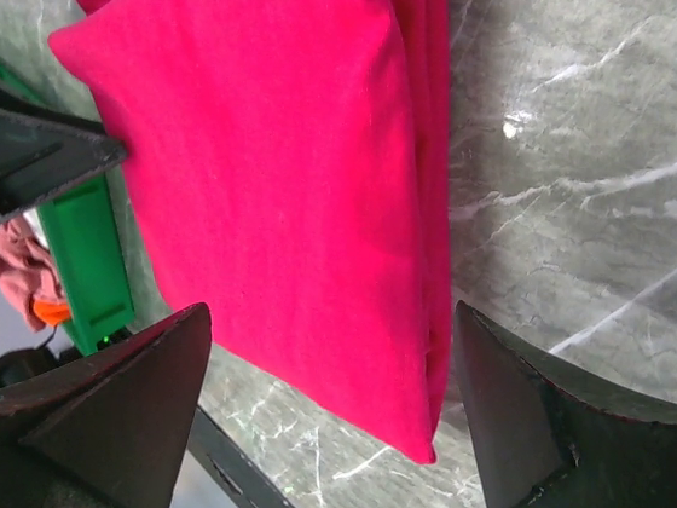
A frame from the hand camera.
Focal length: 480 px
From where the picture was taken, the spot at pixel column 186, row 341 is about 0.127 metres away.
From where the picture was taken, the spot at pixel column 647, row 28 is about 0.117 metres away.
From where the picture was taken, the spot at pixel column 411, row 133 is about 0.145 metres away.
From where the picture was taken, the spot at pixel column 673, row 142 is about 0.123 metres away.
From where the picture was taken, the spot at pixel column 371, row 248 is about 0.166 metres away.
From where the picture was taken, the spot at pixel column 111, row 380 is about 0.088 metres away.
